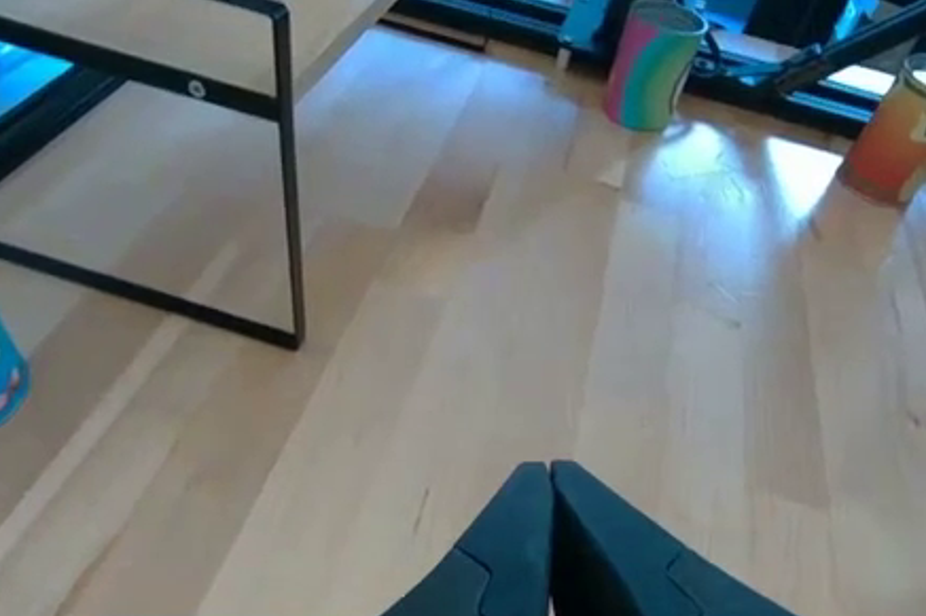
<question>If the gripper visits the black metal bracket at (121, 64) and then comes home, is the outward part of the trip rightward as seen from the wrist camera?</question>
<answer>no</answer>
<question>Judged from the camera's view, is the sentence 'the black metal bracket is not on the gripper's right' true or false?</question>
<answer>true</answer>
